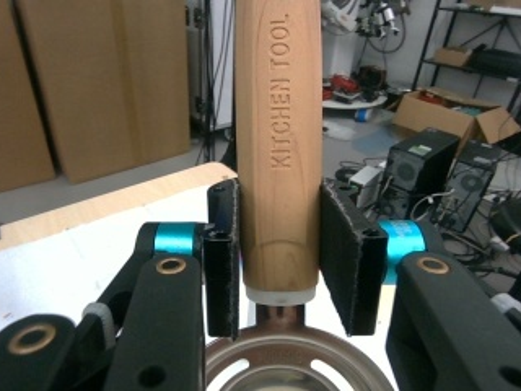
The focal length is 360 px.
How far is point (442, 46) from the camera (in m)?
2.836
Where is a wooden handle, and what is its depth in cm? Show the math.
Position in the image: (277, 23)
Endpoints: (238, 152), (319, 151)
Size in pixels = √((319 − 238)² + (152 − 151)²) = 81 px
Real size ≈ 2.2 cm
Depth = focal length × real size / size in pixels = 360 × 2.2 / 81 = 9.8 cm
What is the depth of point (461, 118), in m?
2.190
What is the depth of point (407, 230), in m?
0.080
